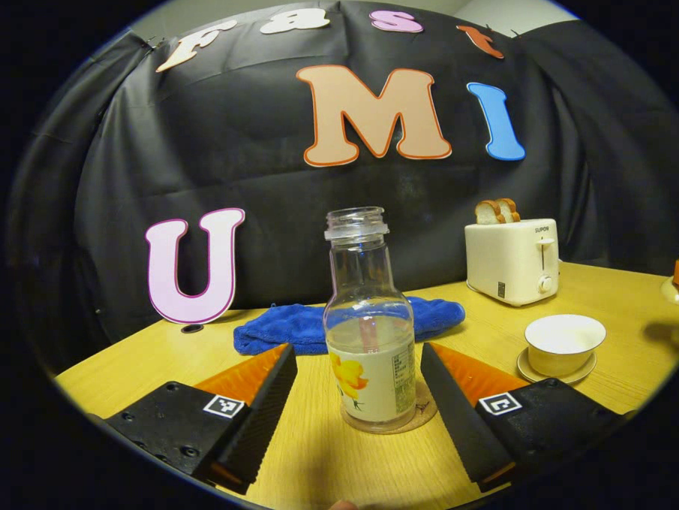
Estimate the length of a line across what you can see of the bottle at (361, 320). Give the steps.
Physical span ≈ 5.8 cm
Edge pixels: (323, 325), (413, 314)
Span in the image = √((413 − 323)² + (325 − 314)²) = 91 px
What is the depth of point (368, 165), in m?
0.59
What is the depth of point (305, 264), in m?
0.61
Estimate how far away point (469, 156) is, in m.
0.62
